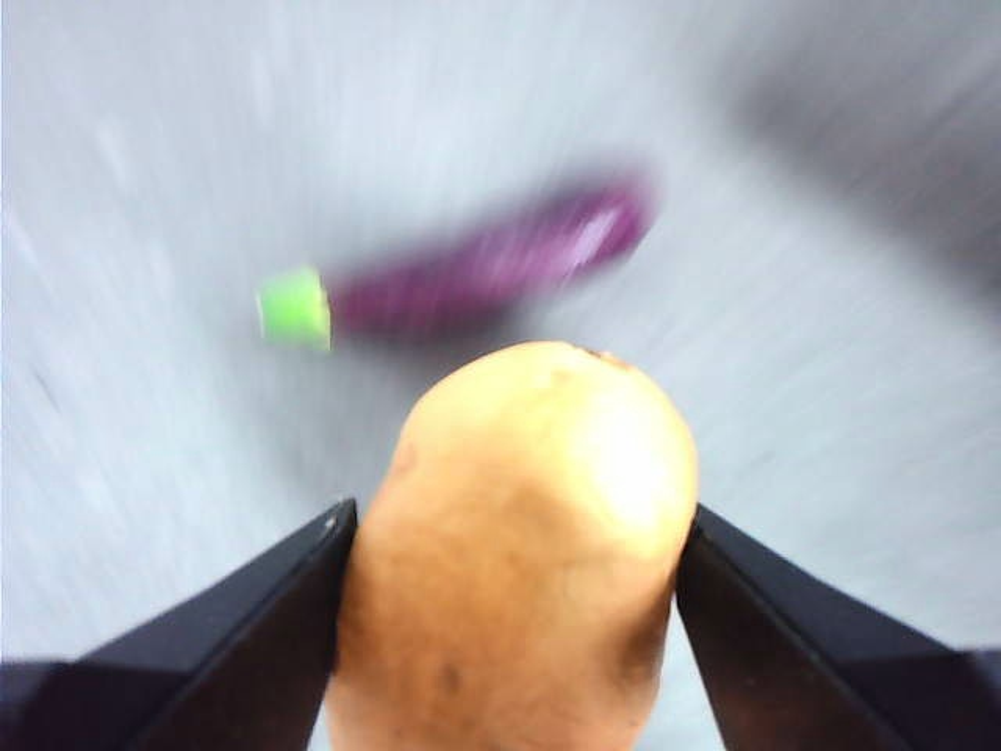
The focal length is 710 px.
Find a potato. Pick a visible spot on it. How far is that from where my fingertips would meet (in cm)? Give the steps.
Where the fingertips would meet: at (512, 520), depth ≈ 13.3 cm
Potato: at (524, 548), depth ≈ 9.4 cm
Ahead = object depth − fingertip depth = 9.4 − 13.3 = -3.9 cm
Right of the fingertips ≈ 0.2 cm
Down from the fingertips ≈ -0.4 cm
Distance = √(ahead² + right² + down²) = √((-3.9)² + 0.2² + (-0.4)²) = 3.9 cm
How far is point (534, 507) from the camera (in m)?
0.09
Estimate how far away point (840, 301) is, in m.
0.32
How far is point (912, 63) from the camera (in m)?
0.34
